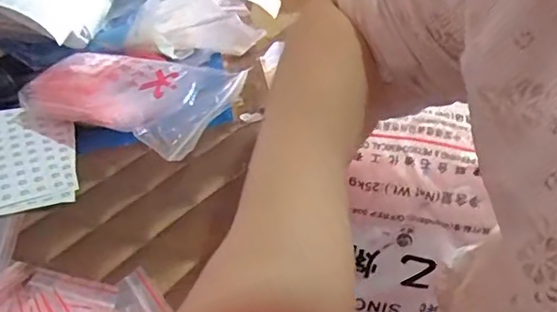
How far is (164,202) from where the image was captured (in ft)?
1.24

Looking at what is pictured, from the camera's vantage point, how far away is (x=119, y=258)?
33.8cm

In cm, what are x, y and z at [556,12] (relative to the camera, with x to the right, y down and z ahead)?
(10.5, -5.4, 20.2)

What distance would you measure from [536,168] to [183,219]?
0.23 m

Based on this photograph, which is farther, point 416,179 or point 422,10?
point 416,179

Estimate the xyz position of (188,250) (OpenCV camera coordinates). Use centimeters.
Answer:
(-5.7, 6.0, 34.1)

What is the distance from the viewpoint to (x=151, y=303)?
0.30m

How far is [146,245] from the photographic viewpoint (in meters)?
0.34

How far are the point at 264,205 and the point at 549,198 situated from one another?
0.11 metres

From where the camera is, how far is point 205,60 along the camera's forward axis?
54.2 centimetres

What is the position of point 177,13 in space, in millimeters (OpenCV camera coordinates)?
(-99, -140, 526)

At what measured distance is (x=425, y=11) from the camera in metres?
0.27

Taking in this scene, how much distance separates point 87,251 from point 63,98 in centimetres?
14.1

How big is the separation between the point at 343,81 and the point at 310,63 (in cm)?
3.0

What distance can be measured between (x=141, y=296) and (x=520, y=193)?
0.690 feet

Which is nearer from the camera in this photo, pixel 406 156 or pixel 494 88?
pixel 494 88

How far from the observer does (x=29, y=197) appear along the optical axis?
385 millimetres

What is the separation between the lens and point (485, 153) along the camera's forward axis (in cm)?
23.6

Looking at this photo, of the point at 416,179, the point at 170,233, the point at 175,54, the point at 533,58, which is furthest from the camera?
the point at 416,179

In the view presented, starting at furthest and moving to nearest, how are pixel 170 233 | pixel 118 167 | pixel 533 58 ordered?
pixel 118 167, pixel 170 233, pixel 533 58

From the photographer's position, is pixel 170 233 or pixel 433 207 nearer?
pixel 170 233

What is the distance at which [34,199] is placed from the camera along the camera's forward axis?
0.38m

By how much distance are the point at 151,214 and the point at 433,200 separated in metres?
0.36
